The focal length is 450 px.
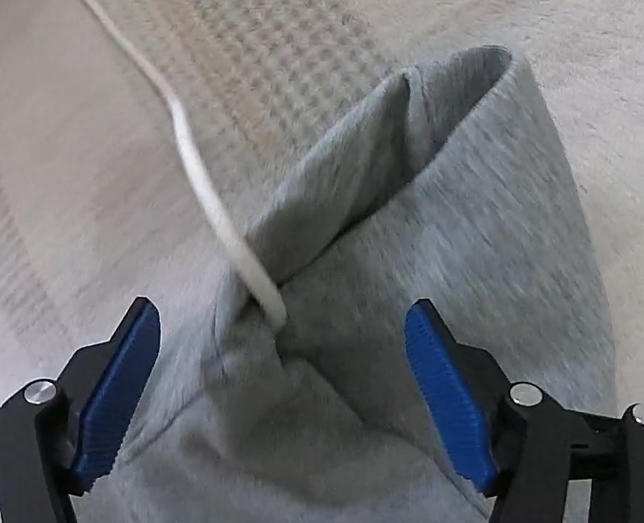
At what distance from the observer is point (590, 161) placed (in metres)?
0.120

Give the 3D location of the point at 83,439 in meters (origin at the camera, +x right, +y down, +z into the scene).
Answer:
(-0.041, 0.034, 0.068)

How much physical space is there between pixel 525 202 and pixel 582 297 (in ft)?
0.116

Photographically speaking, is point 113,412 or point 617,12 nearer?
point 113,412

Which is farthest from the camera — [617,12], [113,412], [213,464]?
[213,464]

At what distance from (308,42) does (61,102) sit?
11.2 cm

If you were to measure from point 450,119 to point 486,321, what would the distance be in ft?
0.195

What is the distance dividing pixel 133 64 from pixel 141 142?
0.106 ft

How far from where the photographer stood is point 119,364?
0.088 metres

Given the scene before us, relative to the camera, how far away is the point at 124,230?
0.161 metres

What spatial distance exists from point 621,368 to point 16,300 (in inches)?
10.11

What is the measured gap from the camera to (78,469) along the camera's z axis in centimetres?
6.3

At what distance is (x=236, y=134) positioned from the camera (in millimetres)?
146

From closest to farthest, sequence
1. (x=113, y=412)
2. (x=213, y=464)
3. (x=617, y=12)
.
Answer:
(x=113, y=412) < (x=617, y=12) < (x=213, y=464)

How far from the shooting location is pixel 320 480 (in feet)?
0.501

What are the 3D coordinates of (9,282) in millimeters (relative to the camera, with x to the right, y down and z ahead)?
(-152, 16, 181)

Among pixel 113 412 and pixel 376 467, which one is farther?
pixel 376 467

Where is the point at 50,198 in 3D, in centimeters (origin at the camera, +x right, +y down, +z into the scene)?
(-11.7, -2.4, 16.7)

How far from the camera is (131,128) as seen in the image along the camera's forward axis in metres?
0.154

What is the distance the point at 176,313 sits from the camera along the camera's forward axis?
161mm

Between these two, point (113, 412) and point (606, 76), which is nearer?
point (113, 412)

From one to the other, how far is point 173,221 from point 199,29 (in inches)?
2.84

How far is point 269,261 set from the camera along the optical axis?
0.132 m
